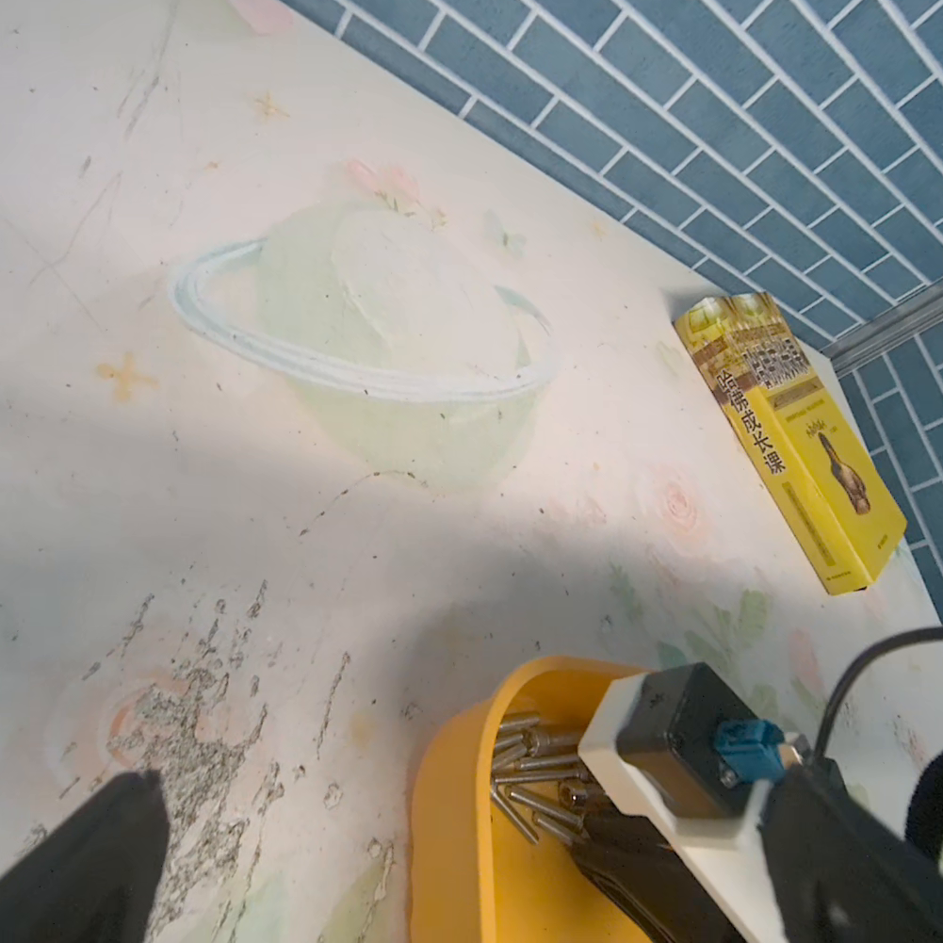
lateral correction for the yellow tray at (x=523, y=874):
right
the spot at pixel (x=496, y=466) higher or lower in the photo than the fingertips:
higher
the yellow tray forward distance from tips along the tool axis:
10.0 centimetres
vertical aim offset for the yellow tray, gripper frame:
20.3 centimetres down
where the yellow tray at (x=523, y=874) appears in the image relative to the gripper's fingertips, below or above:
below
